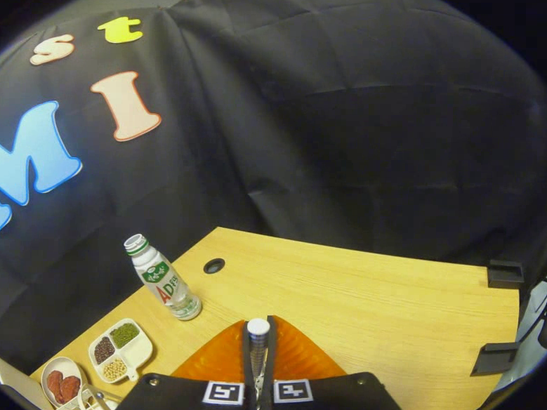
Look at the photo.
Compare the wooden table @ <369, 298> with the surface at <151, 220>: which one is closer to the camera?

the wooden table @ <369, 298>

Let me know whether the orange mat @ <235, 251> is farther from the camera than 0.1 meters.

The camera can't see the orange mat from here.

